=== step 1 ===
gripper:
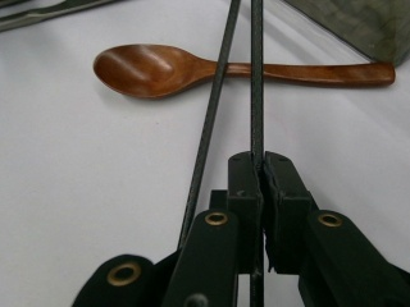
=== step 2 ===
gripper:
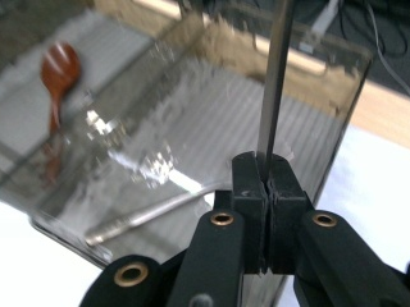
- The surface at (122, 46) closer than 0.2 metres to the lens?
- Nope
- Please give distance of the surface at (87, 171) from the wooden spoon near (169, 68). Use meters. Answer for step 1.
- 0.079 metres
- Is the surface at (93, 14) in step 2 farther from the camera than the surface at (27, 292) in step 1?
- Yep
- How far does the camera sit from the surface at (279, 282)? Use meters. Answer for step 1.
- 0.118 metres
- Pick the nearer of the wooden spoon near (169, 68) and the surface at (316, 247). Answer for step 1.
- The surface at (316, 247)
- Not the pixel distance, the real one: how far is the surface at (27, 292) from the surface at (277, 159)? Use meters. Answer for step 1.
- 0.140 metres
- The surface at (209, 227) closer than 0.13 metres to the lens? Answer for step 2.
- Yep
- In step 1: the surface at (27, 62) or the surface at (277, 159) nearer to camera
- The surface at (277, 159)
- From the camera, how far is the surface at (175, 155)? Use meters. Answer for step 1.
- 0.162 metres
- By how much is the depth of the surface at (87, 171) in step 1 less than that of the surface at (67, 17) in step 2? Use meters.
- 0.189 metres
